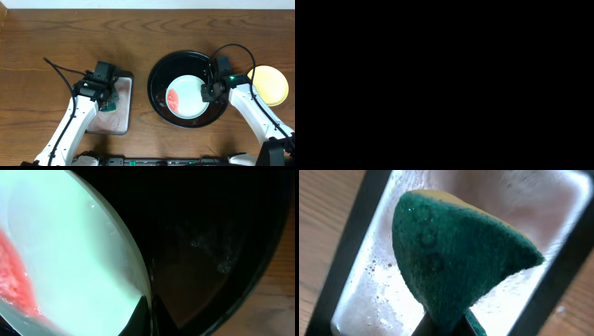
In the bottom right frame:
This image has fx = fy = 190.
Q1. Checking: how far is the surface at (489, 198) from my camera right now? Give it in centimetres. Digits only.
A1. 18.0

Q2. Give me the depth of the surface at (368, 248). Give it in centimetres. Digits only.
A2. 19.1

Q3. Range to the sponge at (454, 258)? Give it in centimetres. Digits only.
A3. 8.3

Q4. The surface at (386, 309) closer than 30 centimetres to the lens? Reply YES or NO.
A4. YES

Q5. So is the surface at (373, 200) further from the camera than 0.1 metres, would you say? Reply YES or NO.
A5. YES

